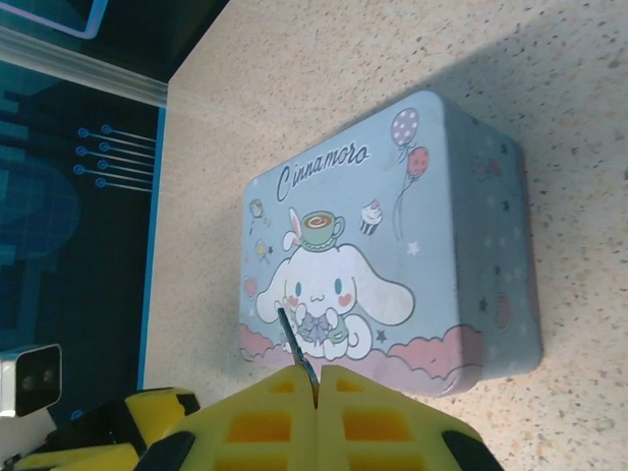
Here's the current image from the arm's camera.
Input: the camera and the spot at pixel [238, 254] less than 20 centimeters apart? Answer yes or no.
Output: no
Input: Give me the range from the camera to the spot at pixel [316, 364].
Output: 20.8 centimeters
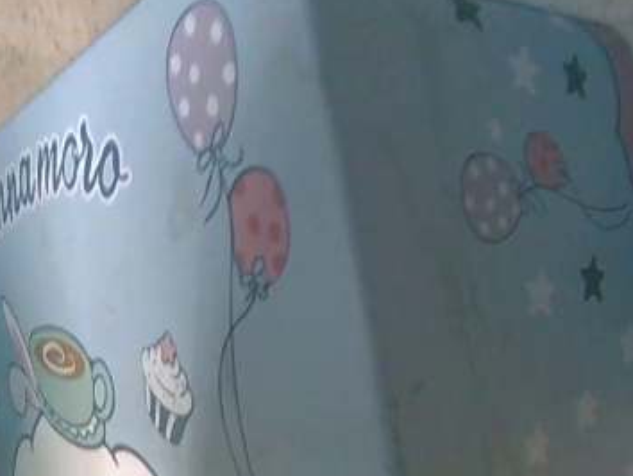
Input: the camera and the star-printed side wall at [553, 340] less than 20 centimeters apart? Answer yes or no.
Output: yes
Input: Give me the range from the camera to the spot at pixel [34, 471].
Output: 14.7 centimeters
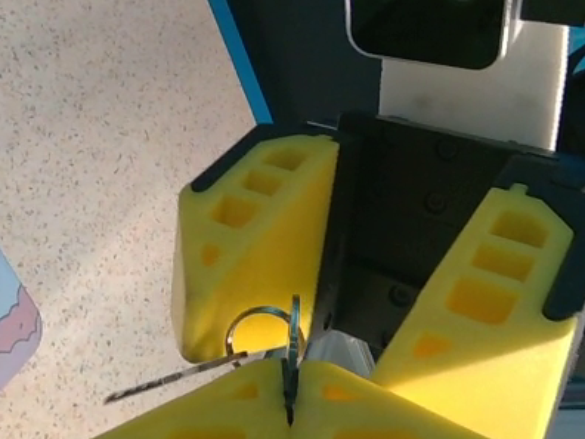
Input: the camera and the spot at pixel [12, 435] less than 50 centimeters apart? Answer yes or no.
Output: yes
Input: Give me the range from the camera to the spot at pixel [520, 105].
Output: 15.5 centimeters
